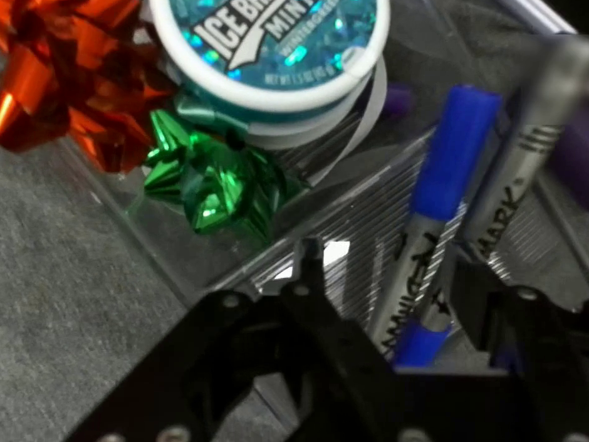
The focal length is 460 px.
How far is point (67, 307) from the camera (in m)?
0.21
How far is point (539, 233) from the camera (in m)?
0.23
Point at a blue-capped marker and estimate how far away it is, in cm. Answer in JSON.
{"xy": [430, 219], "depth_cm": 16.1}
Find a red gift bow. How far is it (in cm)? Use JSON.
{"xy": [73, 71], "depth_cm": 13.1}
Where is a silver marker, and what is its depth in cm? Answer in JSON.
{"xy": [502, 207], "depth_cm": 16.3}
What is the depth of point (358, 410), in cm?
7.5
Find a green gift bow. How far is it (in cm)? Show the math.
Position in the image: (223, 179)
Edges: (146, 157), (277, 211)
Size in the image = √((277 − 146)² + (211 − 157)²) = 142 px
Real size ≈ 5.1 cm
Depth = focal length × real size ÷ size in the image = 460 × 5.1 ÷ 142 = 16.5 cm
